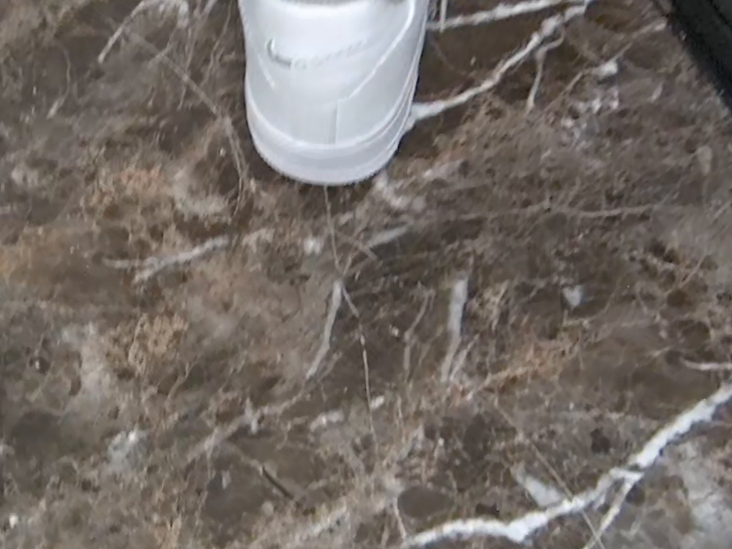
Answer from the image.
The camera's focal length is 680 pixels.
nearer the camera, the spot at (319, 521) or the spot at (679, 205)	spot at (319, 521)
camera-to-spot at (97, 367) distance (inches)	11.6
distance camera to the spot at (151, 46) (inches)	13.3
